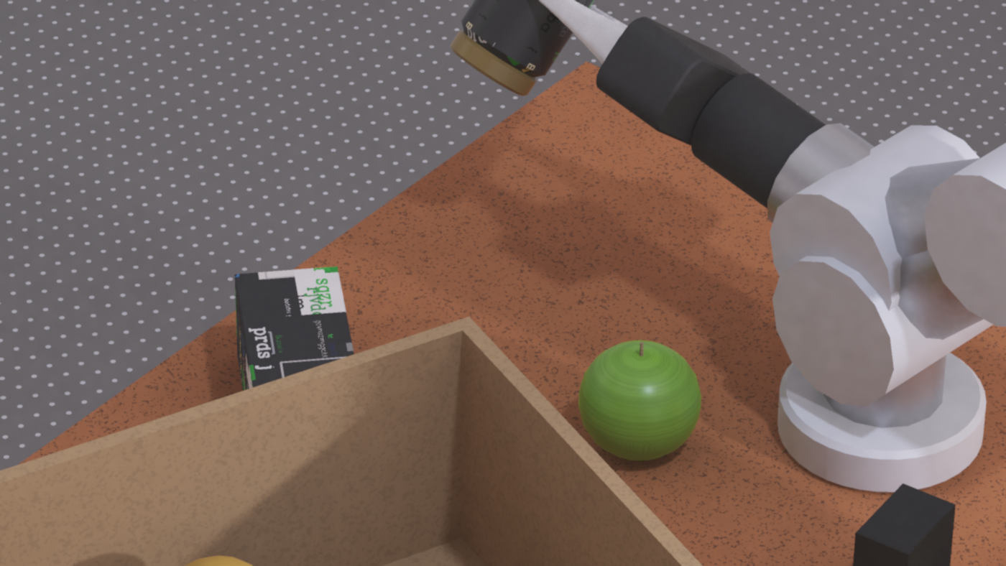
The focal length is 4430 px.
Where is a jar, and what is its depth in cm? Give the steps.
Position in the image: (511, 41)
Edge pixels: (468, 9), (551, 64)
Size in the image = √((551 − 468)² + (64 − 9)²) = 100 px
Actual size ≈ 6.8 cm
Depth = focal length × actual size / size in the image = 4430 × 6.8 / 100 = 301.2 cm
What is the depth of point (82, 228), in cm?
434.4
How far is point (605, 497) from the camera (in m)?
2.644
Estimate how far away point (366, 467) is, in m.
2.781
